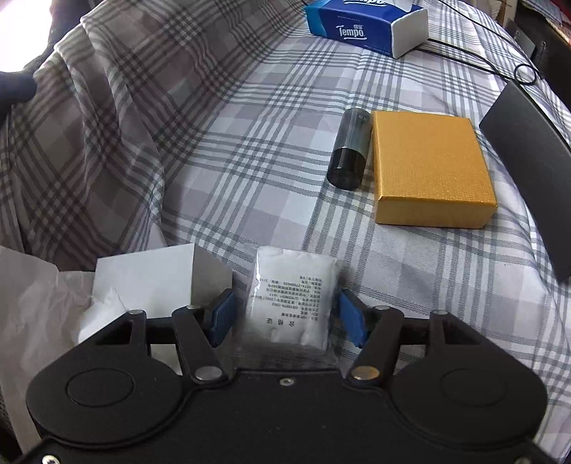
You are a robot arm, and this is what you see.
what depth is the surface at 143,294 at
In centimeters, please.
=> Looks like 14cm.
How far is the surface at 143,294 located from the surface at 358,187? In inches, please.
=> Straight line: 7in.
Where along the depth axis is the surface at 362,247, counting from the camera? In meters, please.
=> I'd estimate 0.18m.
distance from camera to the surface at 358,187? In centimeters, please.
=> Roughly 20cm from the viewpoint.
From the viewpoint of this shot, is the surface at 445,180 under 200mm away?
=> Yes
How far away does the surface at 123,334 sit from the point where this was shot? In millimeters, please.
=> I'd estimate 74mm.
